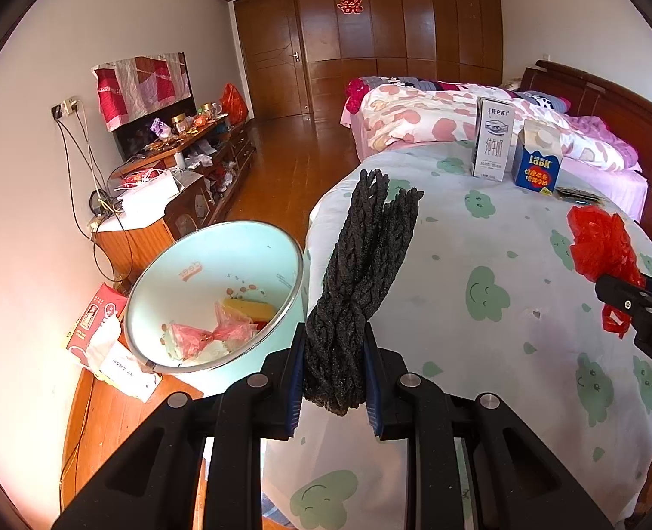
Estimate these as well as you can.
**Measure how far point (373, 325) and point (332, 156) are from each other. I need it in mm.**
2124 millimetres

**Camera distance of point (332, 156) in mm?**
2091 millimetres

**700 millimetres: is point (156, 98) farther than that from the camera? True or false?**
true

**What's the difference between how far point (453, 137) is and how far point (373, 325) is from the camera in mm?**
622 millimetres

**What is the distance between the camera and point (267, 161) in mm?**
2147 millimetres

**How far is point (314, 465) from me, looking through this camera in mm?**
159 millimetres

**Point (448, 285) is how far from the camera in mm?**
214 millimetres

